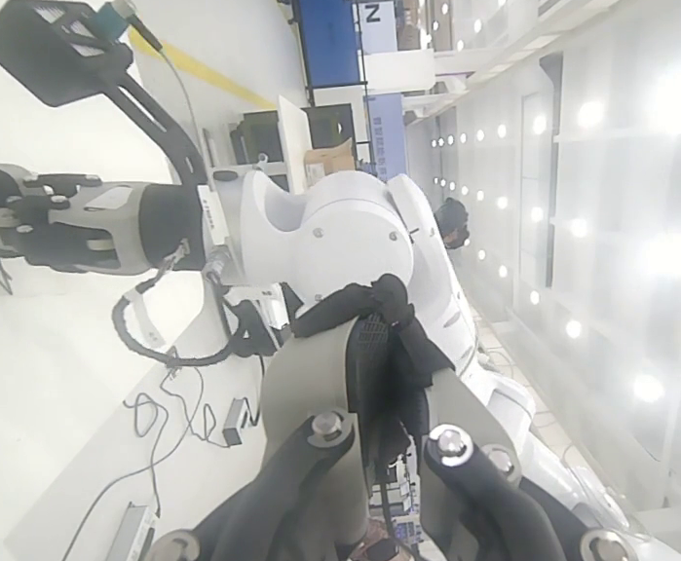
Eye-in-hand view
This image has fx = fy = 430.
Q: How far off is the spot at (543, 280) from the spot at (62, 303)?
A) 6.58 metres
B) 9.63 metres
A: A)
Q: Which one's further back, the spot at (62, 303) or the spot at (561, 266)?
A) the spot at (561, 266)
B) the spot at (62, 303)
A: A)
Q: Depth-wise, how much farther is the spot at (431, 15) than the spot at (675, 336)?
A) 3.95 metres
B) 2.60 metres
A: B)
